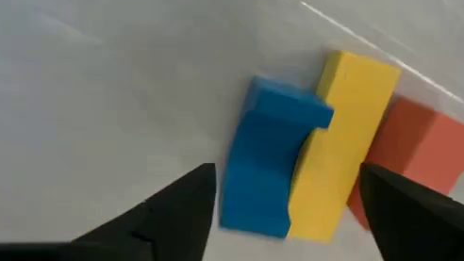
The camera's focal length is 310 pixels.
Operator: If the arm must stay on the far side of the yellow block at [356, 85] from the blue block at [285, 110], which side of the yellow block at [356, 85] should it be on, left or right? Answer in JSON.
Robot: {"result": "right"}
Operator: Should the operator aim the camera further right or left to push the red block at [425, 144] out of the frame sooner? Answer in JSON.
Robot: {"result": "left"}
Operator: Looking at a transparency of this image from the side where it reads correctly, is the yellow block at [356, 85] to the left or right? Answer in JSON.
Robot: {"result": "right"}
Operator: Slicing the image top to bottom at a point between the blue block at [285, 110] and the red block at [425, 144], would the blue block at [285, 110] be in the right or left half? Answer in JSON.
Robot: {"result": "left"}
